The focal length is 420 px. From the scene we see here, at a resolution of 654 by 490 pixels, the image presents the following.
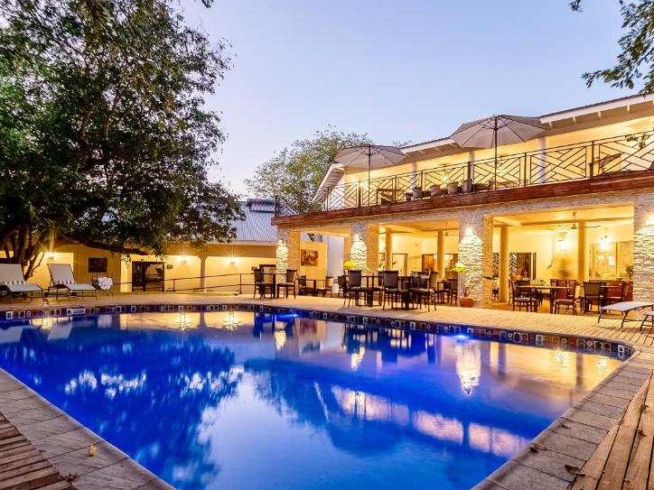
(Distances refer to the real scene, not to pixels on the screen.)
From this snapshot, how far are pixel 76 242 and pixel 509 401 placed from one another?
56.0 ft

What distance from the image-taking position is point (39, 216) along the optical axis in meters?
11.8

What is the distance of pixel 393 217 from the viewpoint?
14.4 metres

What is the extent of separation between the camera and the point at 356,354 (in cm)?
731

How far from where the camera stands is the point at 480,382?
5.60 metres

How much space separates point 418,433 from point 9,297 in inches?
563

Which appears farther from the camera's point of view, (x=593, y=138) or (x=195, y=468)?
(x=593, y=138)

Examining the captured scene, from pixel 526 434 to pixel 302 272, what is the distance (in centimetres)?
1643

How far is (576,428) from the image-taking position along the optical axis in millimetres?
2869

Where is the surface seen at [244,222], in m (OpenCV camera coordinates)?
(-5.14, -1.34, 25.96)

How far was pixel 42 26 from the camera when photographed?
461 centimetres

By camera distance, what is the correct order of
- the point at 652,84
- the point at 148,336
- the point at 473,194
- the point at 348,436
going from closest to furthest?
the point at 348,436 → the point at 652,84 → the point at 148,336 → the point at 473,194

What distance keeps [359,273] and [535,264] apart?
895 cm

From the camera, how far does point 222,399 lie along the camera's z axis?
16.3 ft

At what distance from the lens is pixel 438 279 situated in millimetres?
17893

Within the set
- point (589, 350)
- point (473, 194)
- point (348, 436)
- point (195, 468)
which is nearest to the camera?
point (195, 468)

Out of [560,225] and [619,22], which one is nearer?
[619,22]

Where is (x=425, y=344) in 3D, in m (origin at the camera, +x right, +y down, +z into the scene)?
(1.90, 1.95, 8.11)

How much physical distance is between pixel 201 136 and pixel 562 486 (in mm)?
14370

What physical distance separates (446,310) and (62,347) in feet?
29.8

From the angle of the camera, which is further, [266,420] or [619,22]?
[619,22]

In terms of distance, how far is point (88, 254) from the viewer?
2026 centimetres

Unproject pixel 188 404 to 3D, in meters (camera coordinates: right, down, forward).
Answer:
(-1.63, 1.88, 4.78)
